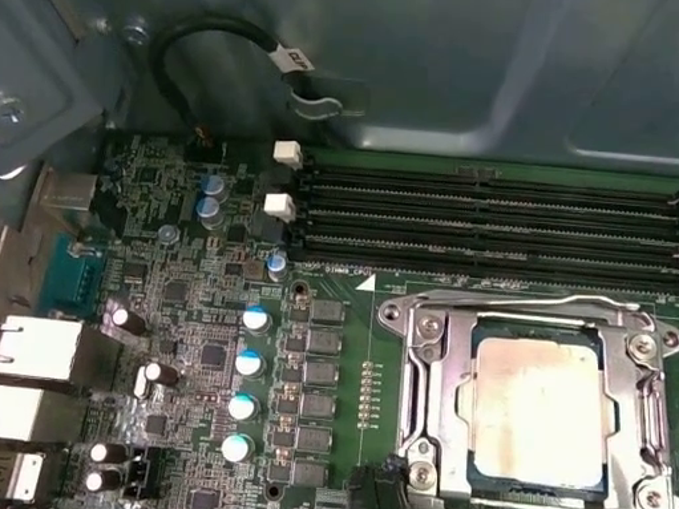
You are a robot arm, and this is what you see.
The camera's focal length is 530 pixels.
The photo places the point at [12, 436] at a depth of 14 cm.
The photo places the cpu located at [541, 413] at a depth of 16 cm.
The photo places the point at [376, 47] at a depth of 16 cm.
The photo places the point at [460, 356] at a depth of 17 cm.
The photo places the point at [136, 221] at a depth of 20 cm.
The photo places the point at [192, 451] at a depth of 17 cm.
